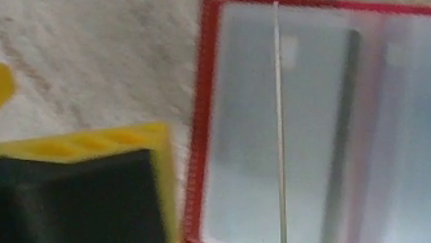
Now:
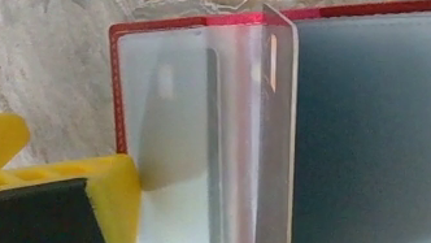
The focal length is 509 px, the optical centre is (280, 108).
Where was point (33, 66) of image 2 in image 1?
[65, 22]
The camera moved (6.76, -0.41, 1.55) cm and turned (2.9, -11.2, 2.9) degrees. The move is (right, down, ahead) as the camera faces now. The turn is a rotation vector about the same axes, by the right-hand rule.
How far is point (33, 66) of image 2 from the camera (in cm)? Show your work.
Same point in image 1: (65, 22)
Lens distortion: small
Corrected for the turn = (65, 22) rotated by (-2.9, 11.2, -2.9) degrees = (172, 60)
Disparity in x = 172 - 33 = 139 px
Pixels from centre = 172 - 280 = -108 px
Depth = (focal length * move right - pixels from centre * move ahead) / disparity = (509 * 6.76 - (-108) * 1.55) / 139 = (3440.84 - (-167.4)) / 139 = 3608.24 / 139 = 26.0 cm
